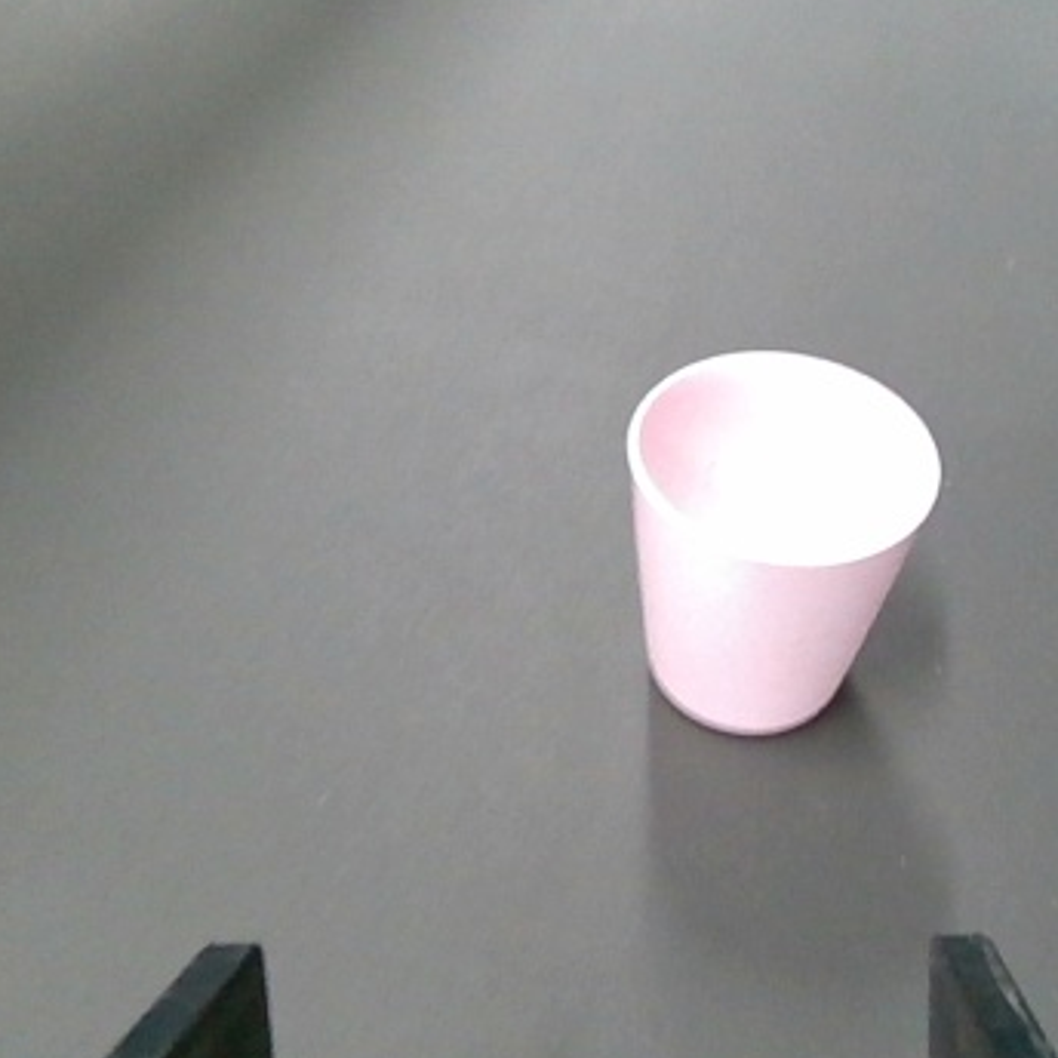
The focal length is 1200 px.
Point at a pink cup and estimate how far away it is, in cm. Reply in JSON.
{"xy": [782, 475], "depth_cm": 32.7}
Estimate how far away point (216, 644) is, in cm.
33.5
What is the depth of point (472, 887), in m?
0.29
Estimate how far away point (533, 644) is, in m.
0.35
